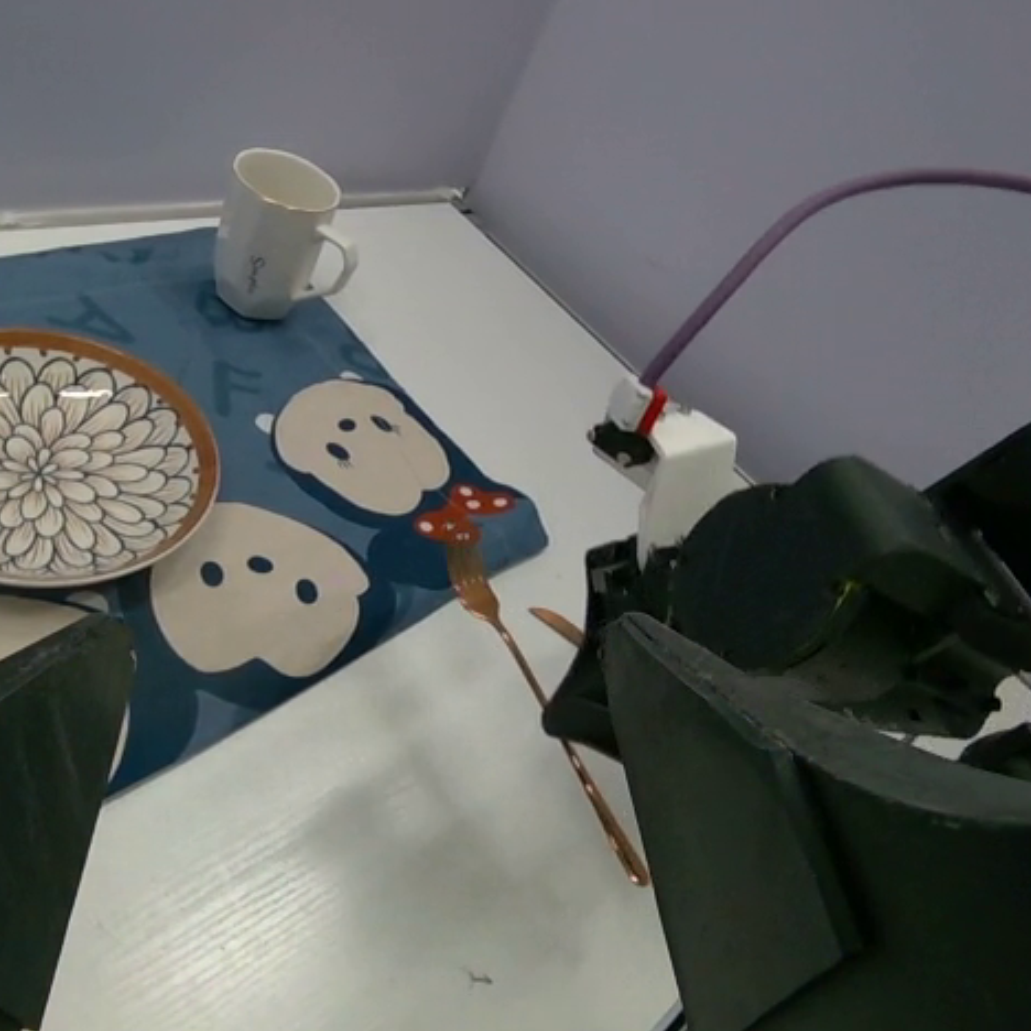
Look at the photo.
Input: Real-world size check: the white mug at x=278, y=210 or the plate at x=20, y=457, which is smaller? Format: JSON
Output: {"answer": "white mug"}
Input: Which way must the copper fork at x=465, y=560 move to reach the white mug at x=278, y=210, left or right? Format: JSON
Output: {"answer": "left"}
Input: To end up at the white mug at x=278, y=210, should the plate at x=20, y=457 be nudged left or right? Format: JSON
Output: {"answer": "right"}
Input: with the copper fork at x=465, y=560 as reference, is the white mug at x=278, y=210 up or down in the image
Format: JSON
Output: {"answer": "up"}
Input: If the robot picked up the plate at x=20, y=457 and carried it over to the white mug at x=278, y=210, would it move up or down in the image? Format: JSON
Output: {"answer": "up"}
